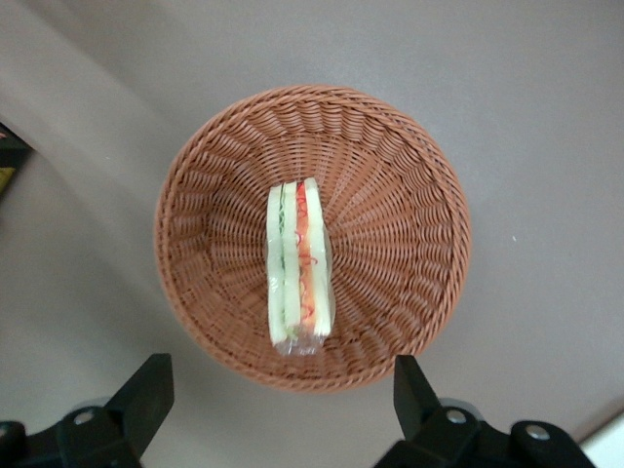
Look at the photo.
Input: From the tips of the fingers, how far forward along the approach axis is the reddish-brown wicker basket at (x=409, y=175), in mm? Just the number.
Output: 208
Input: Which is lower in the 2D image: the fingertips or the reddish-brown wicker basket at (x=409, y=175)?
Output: the fingertips
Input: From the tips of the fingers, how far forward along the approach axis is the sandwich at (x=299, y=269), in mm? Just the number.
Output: 146
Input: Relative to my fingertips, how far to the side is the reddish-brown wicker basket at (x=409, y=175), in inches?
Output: 4.1 to the right
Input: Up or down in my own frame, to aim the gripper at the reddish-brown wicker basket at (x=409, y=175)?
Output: up
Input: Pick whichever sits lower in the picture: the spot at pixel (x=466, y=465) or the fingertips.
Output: the spot at pixel (x=466, y=465)
